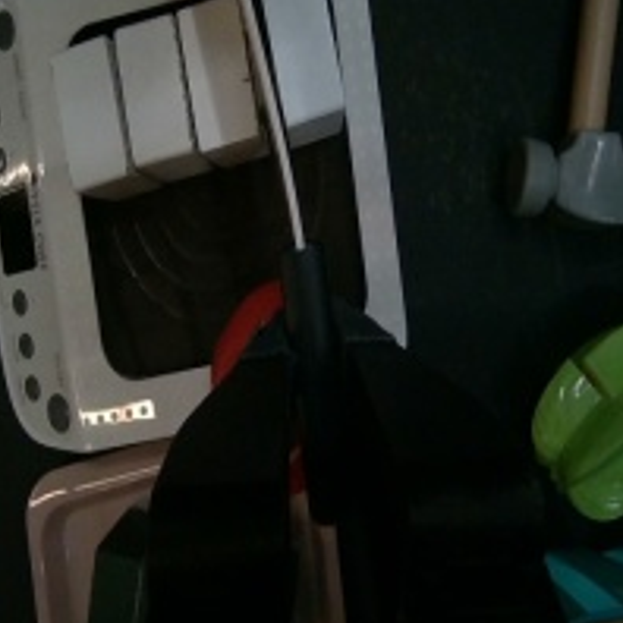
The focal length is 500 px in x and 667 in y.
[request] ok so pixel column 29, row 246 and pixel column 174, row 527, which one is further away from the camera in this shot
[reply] pixel column 29, row 246
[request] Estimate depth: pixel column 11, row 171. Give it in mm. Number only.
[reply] 214
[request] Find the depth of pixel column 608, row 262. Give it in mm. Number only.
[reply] 241
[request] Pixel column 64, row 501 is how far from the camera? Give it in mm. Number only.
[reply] 244
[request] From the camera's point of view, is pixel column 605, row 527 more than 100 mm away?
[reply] yes
